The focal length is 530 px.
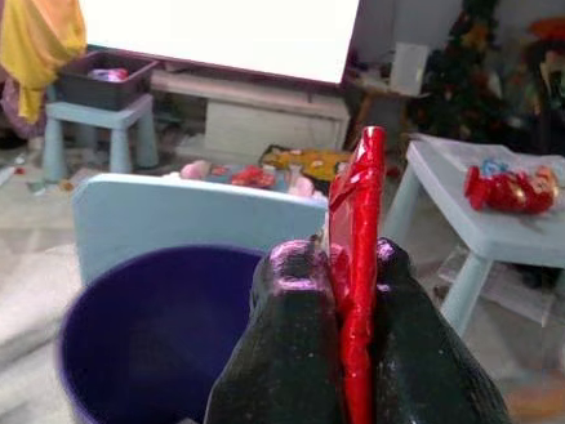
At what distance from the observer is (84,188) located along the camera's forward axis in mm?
621

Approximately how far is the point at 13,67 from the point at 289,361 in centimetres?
180.7

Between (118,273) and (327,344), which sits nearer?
(327,344)

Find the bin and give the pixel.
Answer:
[141,353]

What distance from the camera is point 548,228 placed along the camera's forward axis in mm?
1072

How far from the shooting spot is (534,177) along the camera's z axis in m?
1.104

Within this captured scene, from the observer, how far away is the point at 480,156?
1382 millimetres

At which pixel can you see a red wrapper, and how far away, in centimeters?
(363, 192), 7.6 centimeters

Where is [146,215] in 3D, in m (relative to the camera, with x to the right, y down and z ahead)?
(-0.163, 0.005, 0.633)

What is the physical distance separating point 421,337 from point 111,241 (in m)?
0.623

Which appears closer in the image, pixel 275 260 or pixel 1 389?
pixel 275 260

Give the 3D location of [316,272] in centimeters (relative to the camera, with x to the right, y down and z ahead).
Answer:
(0.5, 0.9, 7.7)

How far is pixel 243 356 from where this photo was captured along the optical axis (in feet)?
0.208

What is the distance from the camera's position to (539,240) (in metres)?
1.019

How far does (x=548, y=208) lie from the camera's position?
1.096 m

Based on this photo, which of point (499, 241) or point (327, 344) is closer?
point (327, 344)

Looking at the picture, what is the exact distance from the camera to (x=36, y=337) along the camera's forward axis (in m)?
1.221

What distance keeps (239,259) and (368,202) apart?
0.536 metres
